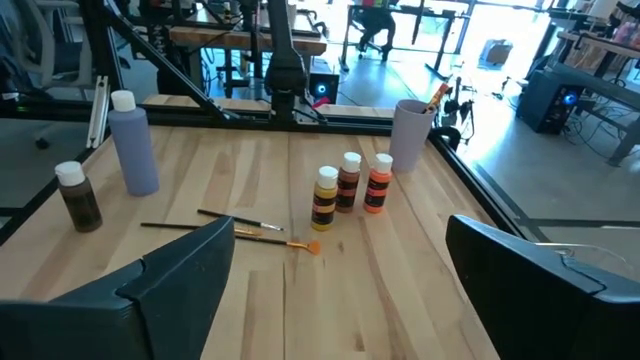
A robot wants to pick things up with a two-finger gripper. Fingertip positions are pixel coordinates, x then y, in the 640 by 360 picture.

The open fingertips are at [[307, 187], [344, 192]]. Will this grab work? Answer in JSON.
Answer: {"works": true}

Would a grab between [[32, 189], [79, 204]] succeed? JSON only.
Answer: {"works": false, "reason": "misses"}

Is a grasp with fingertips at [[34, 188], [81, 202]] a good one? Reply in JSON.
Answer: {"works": false, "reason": "slips"}

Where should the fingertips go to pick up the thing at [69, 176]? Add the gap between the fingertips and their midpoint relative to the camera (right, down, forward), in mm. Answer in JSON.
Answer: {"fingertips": [[44, 195], [104, 179]], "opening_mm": 66, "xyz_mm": [-315, 14, 418]}

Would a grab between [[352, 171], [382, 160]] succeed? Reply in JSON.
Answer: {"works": false, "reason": "misses"}

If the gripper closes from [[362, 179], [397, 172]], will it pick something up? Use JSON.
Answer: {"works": true}

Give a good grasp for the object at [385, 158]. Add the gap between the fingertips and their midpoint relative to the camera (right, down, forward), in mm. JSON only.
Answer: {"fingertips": [[363, 171], [396, 179]], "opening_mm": 53, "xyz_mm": [98, -2, 515]}

